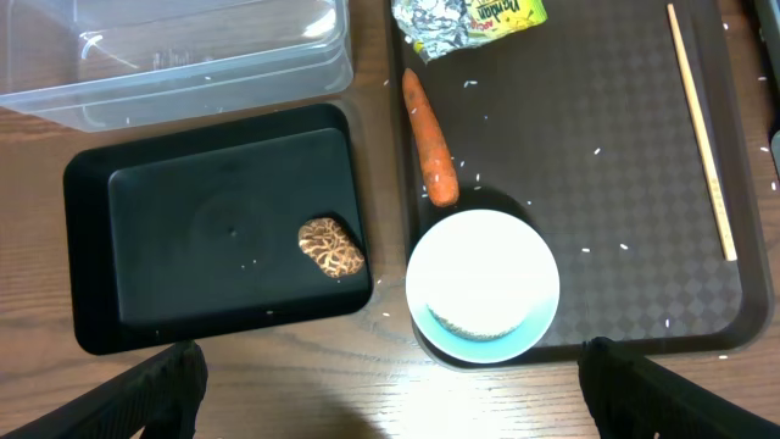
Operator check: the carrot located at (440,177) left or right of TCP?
Right.
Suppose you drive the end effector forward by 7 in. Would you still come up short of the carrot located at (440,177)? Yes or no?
Yes.
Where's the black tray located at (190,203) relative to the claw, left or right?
Left.
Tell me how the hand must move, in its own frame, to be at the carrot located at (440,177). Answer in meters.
0.041 m right / 0.046 m down / 0.254 m forward.
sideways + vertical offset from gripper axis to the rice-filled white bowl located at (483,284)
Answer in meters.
0.079 m right / 0.131 m down.
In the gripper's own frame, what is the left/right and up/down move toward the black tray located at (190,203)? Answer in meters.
0.199 m left / 0.084 m down.
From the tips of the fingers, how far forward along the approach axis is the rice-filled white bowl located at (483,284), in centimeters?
About 21.5 cm.
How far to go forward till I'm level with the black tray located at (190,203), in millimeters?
About 285 mm.
